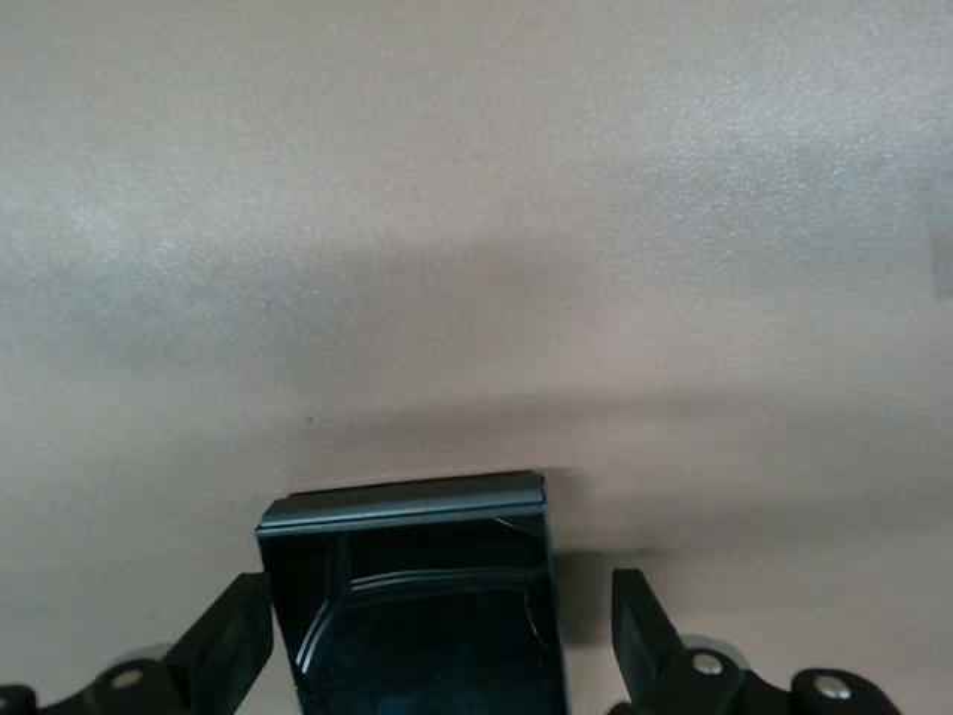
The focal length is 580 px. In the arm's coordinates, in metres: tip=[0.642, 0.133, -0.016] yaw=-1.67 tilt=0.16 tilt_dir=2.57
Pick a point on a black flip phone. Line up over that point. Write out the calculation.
Black flip phone: at (419, 611)
Going straight down, the gripper lands at: (444, 582)
Gap right in the image ≈ -0.003 m
Gap up in the image ≈ 0.009 m, after correcting for the viewing angle (in raw pixels, the point is below the landing spot)
Image right, in the arm's axes = (cos(yaw), sin(yaw)) = (cos(-1.67), sin(-1.67)) = (-0.099, -0.995)
Image up, in the arm's axes = (-sin(yaw), cos(yaw)) = (0.995, -0.099)
Move = gap right × image right + gap up × image up = -0.003 × (-0.099, -0.995) + 0.009 × (0.995, -0.099) = (0.009, 0.002) m
Goal = tip + move = (0.642, 0.133) + (0.009, 0.002) = (0.651, 0.135) m
Length of the move = √(0.009² + 0.002²) = 0.009 m
Lined up to begin with (within 0.02 m)? 0.009 < 0.02, so yes
